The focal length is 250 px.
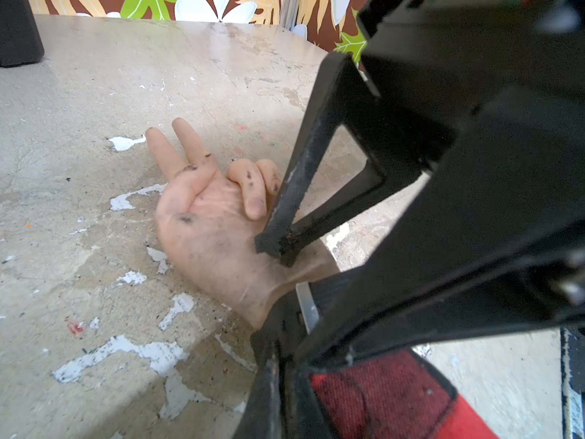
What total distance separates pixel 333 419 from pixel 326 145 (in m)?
0.090

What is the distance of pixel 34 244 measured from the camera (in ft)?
0.483

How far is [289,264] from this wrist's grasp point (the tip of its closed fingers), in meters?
0.037

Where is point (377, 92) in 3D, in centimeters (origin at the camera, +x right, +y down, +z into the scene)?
(3.1, -4.5, 9.3)

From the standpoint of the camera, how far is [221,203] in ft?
0.458

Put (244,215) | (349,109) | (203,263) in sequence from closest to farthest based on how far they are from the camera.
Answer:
(349,109) → (203,263) → (244,215)

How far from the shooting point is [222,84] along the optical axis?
1.152ft

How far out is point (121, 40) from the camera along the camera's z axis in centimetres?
35.7

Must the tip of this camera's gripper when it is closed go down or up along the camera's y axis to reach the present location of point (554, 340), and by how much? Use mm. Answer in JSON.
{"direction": "down", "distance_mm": 47}

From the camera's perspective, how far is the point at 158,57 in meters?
0.352

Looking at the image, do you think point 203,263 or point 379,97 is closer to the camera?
point 379,97

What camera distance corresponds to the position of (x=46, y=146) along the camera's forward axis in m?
0.196

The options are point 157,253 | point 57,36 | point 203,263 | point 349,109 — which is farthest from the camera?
point 57,36

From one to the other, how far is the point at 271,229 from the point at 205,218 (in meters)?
0.039

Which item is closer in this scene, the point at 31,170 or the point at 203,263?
the point at 203,263

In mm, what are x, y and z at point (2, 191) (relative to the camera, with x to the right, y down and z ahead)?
(-202, -18, 162)

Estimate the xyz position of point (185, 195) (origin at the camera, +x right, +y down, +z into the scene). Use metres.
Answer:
(-0.059, -0.013, 0.134)

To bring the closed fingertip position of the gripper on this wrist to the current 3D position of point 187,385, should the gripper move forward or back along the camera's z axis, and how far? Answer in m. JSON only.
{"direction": "forward", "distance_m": 0.031}

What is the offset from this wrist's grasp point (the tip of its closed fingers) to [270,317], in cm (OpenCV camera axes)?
(-0.5, -1.2, 0.2)

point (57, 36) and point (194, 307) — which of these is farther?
point (57, 36)

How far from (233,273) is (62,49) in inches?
15.54

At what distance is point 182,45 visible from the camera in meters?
0.407

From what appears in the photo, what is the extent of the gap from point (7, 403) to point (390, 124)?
199mm

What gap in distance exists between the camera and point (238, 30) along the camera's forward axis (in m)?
0.545

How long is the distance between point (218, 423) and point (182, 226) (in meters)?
0.093

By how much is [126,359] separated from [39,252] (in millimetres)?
87

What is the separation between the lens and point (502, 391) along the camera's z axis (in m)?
0.177
